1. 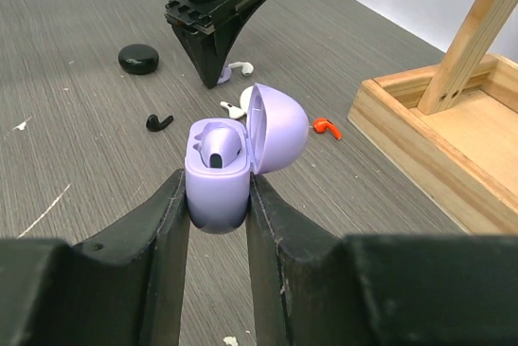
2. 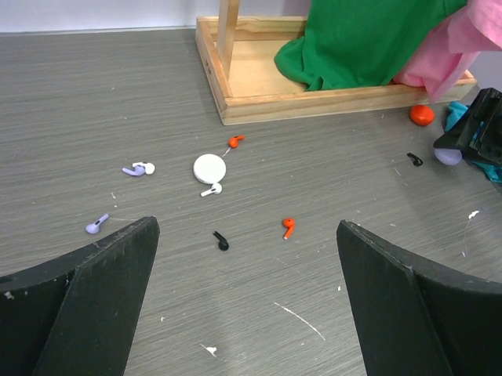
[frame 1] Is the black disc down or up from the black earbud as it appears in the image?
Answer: Up.
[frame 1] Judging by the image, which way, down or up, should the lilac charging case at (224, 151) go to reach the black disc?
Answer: Up.
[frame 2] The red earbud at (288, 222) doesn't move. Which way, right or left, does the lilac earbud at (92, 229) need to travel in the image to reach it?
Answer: Right.
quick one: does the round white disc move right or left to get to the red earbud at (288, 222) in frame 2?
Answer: Right.
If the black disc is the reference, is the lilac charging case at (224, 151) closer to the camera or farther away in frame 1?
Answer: Closer.
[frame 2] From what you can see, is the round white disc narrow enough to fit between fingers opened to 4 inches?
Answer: Yes.
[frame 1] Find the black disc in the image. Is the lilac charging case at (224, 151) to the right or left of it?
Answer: Right.
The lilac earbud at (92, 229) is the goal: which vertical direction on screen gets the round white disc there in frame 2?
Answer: Down.
